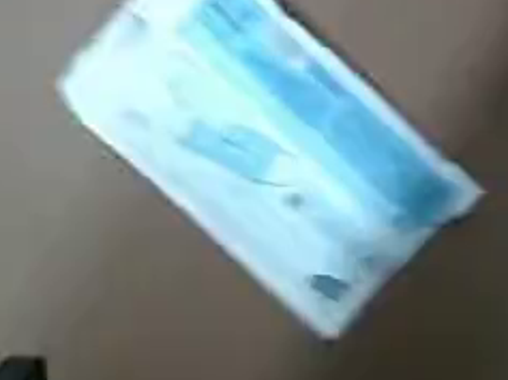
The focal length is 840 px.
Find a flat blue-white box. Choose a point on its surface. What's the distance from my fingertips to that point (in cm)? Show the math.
Where the fingertips would meet: at (298, 372), depth ~ 15.6 cm
Flat blue-white box: at (264, 140), depth ~ 51.6 cm
Ahead = object depth - fingertip depth = 51.6 - 15.6 = 36.0 cm
Right of the fingertips ~ -4.0 cm
Down from the fingertips ~ -2.7 cm
Straight-line distance = sqrt(ahead**2 + right**2 + down**2) = sqrt(36.0**2 + (-4.0)**2 + (-2.7)**2) = 36.3 cm
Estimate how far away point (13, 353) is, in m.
0.570
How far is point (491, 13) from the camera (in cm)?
50.7
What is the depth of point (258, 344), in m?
0.561
